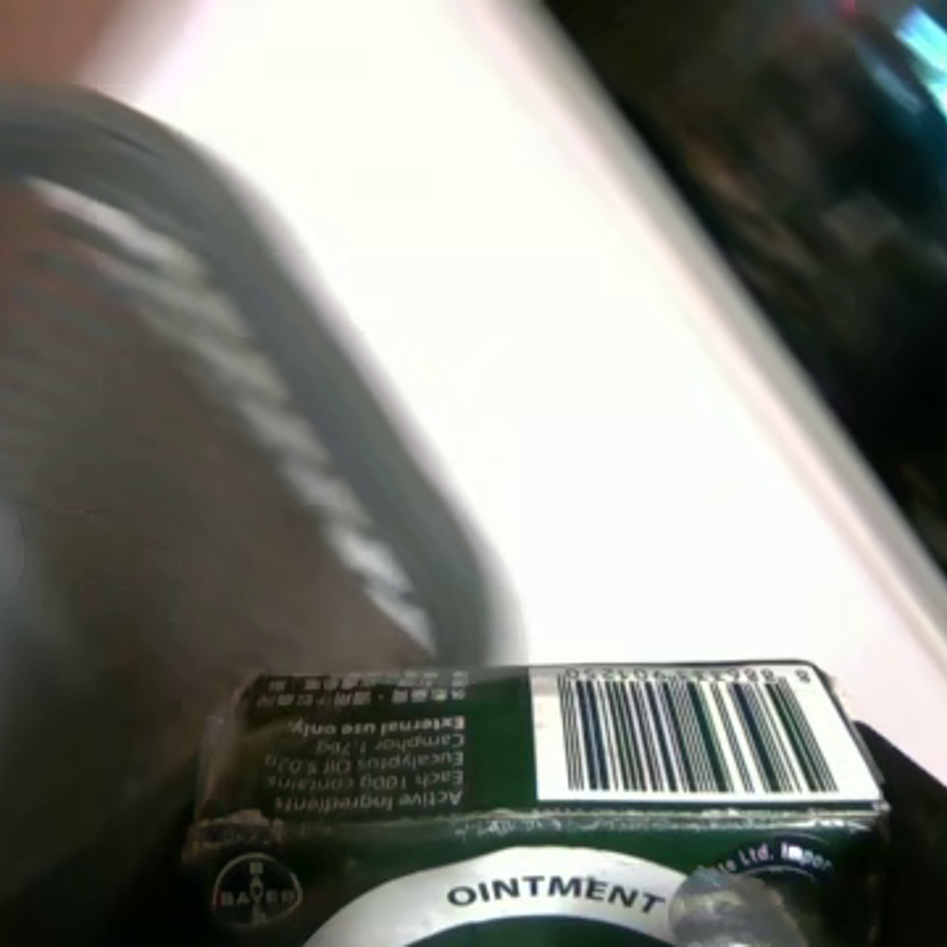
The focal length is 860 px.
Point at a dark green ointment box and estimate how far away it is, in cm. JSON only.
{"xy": [445, 806], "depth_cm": 6.7}
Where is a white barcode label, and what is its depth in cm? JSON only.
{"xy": [656, 735], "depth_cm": 7.4}
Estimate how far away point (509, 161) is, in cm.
57.2
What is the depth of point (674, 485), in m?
0.60
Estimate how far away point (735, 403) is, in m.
0.58
